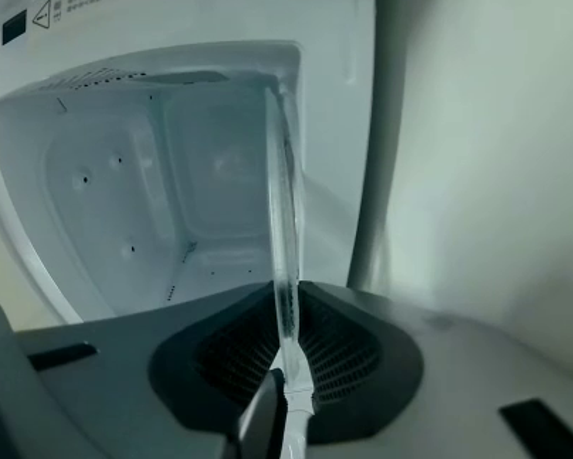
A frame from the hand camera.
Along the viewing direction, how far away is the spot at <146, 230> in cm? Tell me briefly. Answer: About 28.7 centimeters from the camera.
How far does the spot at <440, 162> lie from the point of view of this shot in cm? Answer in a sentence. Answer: Its depth is about 7.0 centimeters.
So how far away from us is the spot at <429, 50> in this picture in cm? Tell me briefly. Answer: 5.5 centimeters or so.
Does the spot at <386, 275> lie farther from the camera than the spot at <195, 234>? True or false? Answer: false
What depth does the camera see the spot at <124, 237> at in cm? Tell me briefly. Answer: 23.3 centimeters.
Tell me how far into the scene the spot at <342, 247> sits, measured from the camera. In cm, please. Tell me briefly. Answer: 11.3 centimeters or so.
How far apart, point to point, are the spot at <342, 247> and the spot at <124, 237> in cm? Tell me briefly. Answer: ~25.7 centimeters
